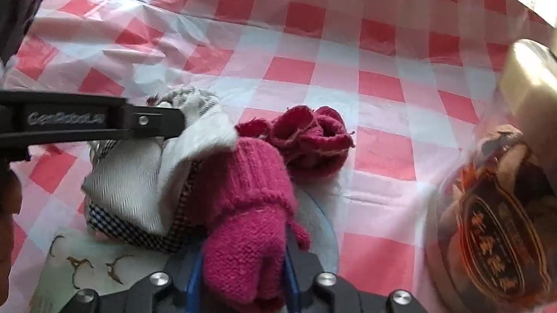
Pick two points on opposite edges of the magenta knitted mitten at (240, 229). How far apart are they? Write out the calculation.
Physical size: about 3.9 cm
Edge pixels: (205, 241), (294, 213)
Apparent size = sqrt((294 - 205)^2 + (241 - 213)^2) = 93 px
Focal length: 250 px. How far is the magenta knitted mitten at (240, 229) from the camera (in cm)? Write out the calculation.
Distance from the camera = focal length * physical size / apparent size = 250 * 3.9 / 93 = 10.5 cm
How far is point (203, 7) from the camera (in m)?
0.326
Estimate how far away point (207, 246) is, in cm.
9.6
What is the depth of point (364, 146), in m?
0.192
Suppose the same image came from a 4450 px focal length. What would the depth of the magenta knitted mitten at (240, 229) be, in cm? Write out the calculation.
Distance from the camera = focal length * physical size / apparent size = 4450 * 3.9 / 93 = 186.6 cm
